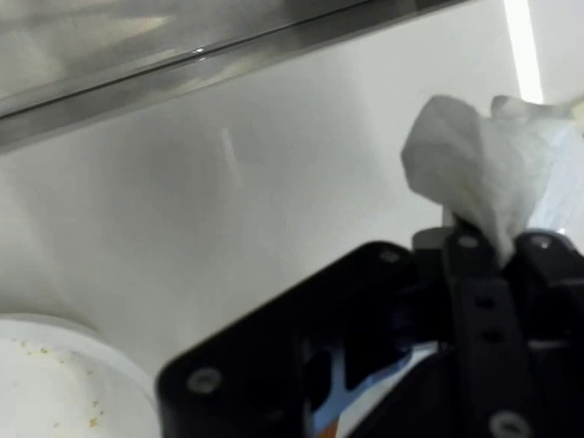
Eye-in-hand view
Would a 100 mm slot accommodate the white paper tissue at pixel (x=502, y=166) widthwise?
Yes.
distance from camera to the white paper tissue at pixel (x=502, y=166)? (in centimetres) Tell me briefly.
Along the camera's viewing axis, the white paper tissue at pixel (x=502, y=166) is 14.0 cm out.
